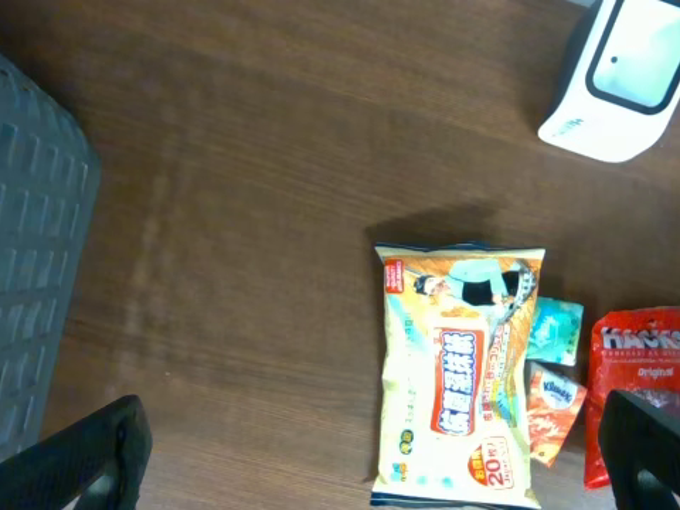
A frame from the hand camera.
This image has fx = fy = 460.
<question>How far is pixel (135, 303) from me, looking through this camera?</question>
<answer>41cm from the camera.</answer>
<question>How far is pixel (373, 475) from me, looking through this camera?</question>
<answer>40cm or so.</answer>
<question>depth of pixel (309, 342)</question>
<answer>41cm from the camera.</answer>
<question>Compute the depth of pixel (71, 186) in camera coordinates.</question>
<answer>It's about 37cm away.</answer>
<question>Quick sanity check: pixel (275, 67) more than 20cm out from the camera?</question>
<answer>yes</answer>
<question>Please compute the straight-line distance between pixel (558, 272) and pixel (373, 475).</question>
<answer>25cm or so.</answer>
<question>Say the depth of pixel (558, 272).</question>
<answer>41cm or so.</answer>
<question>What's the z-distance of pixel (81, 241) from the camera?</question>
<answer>Close to 40cm.</answer>
